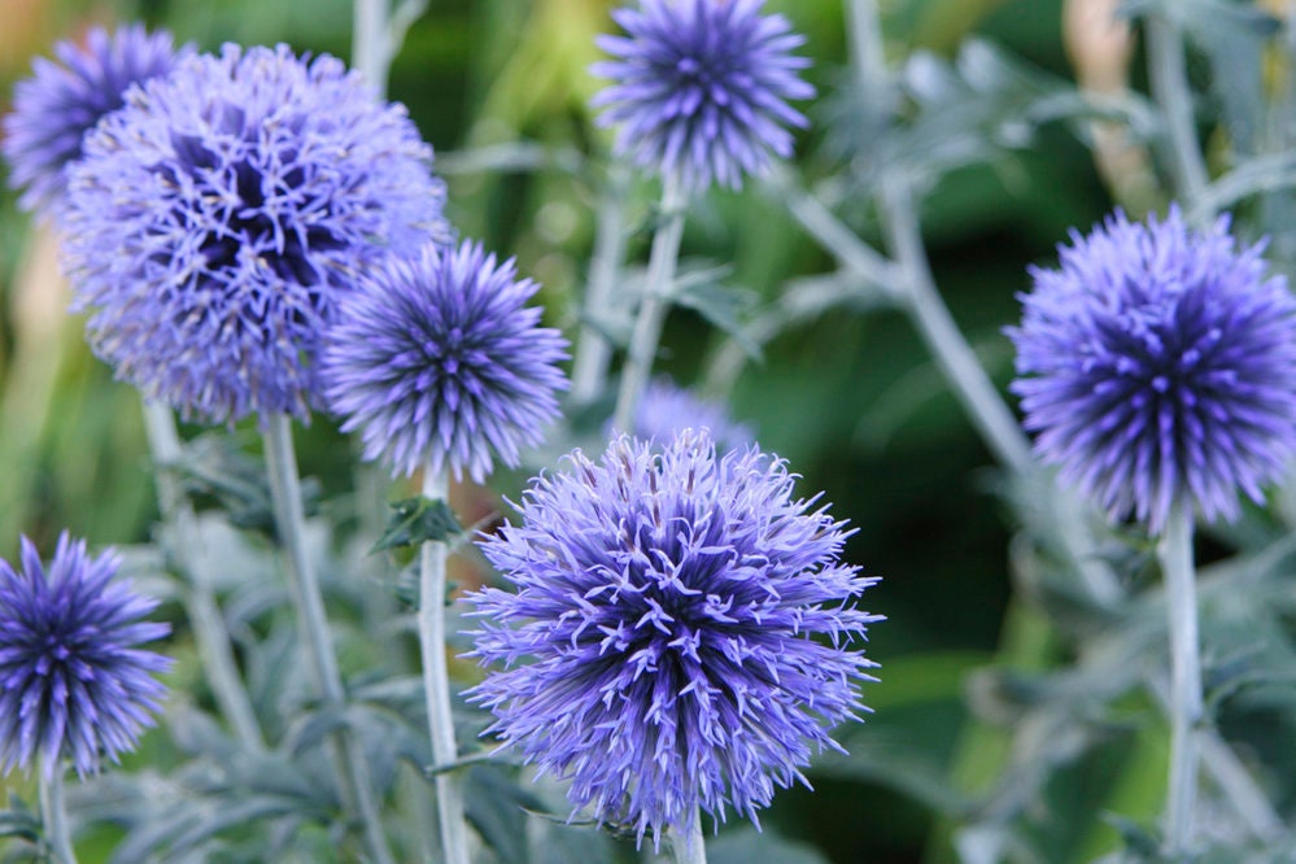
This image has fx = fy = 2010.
Operator: Tell me if the spiky floret @ (671,632) would slide into a 2.8 inches opening without touching the sides. Return a boolean.
Robot: True
Operator: Checking: how far is the flower stalk @ (1181,677) from the spiky floret @ (671,632)? (Unit: inches) Reply in plain English.
Robot: About 3.2 inches, straight-line.
Operator: Please report the distance between the lens and the flower stalk @ (1181,677). (Unit: inches) Reply in plain English.
Robot: Estimated at 10.2 inches.
